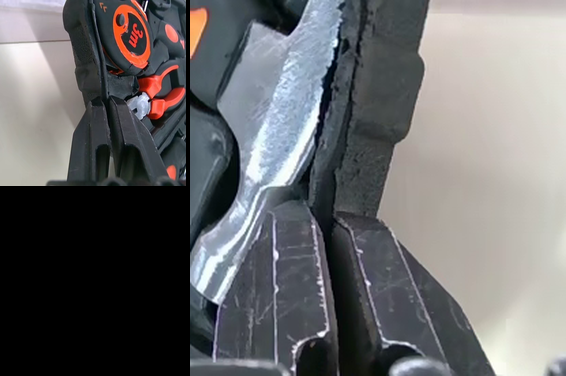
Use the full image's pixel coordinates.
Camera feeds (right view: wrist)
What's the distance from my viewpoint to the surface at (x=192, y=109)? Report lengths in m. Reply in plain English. The depth of the surface at (x=192, y=109) is 0.131 m.
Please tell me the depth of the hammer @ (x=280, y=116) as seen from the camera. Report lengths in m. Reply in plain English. The camera's distance to the hammer @ (x=280, y=116) comes out to 0.108 m.
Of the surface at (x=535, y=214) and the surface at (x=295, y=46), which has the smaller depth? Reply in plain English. Between the surface at (x=295, y=46) and the surface at (x=535, y=214), the nearer to the camera turns out to be the surface at (x=295, y=46).
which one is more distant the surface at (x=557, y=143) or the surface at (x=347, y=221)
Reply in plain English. As for the surface at (x=557, y=143) and the surface at (x=347, y=221), the farther away is the surface at (x=557, y=143).
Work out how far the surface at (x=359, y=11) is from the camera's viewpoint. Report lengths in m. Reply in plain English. Along the camera's viewing axis, the surface at (x=359, y=11) is 0.098 m out.
